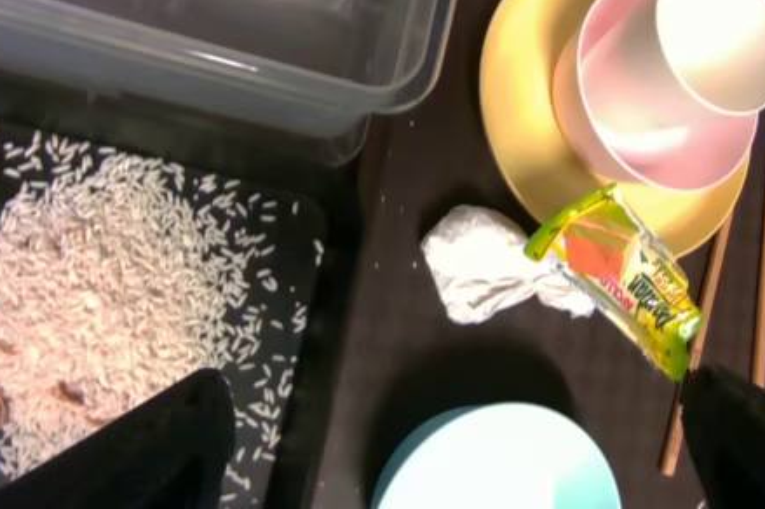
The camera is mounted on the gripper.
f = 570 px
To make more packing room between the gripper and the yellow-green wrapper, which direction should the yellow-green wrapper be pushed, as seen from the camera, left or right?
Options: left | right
right
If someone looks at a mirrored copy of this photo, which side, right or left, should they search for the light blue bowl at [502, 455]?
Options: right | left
left
